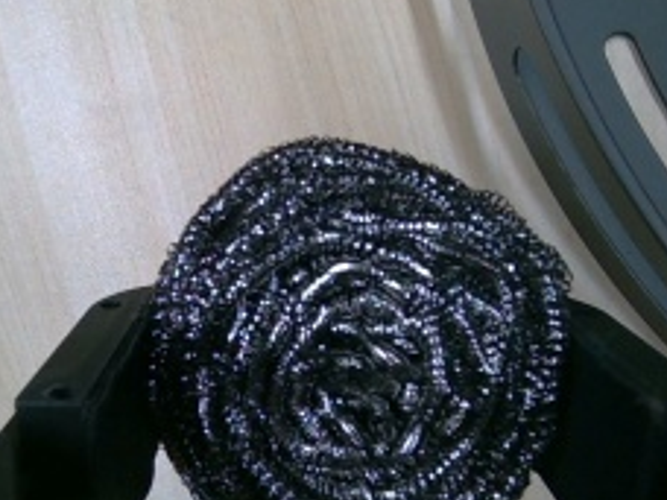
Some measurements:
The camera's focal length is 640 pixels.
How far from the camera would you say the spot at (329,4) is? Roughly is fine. The estimated depth of the spot at (329,4) from the camera is 174 millimetres.
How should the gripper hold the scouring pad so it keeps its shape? Grip it gently from both sides, since the coiled strands squash and snag easily.
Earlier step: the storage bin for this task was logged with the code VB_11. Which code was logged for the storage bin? The storage bin was logged with the code VB_11.
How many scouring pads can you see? Just one
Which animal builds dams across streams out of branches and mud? Beavers build dams out of branches and mud.
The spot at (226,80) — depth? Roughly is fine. The range from the camera to the spot at (226,80) is 174 millimetres.
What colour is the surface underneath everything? Light wood, pale beige
